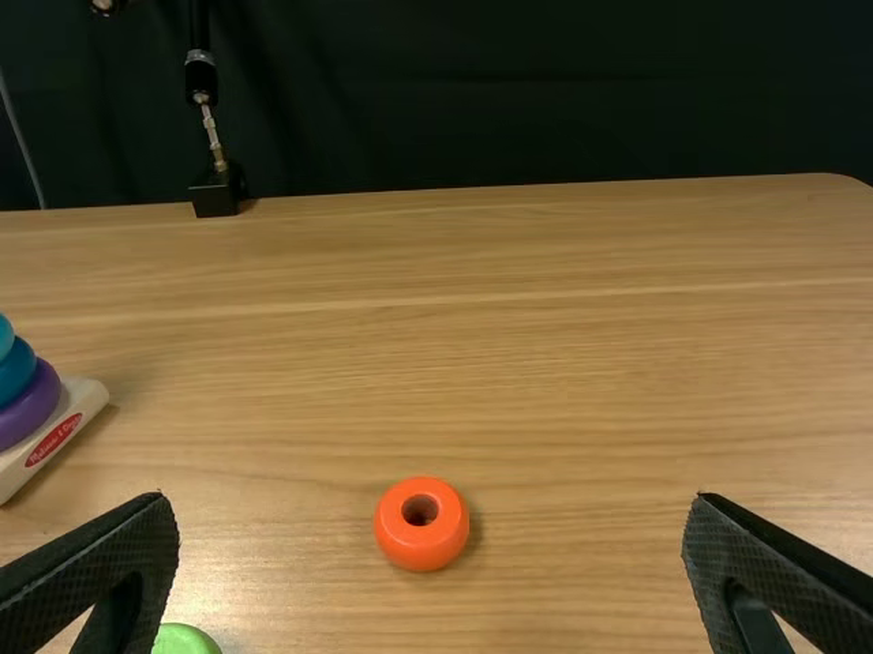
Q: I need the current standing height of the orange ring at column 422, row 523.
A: 2.1 cm.
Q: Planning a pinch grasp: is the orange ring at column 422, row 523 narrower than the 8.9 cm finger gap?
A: Yes.
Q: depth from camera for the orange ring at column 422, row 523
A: 25.1 cm.
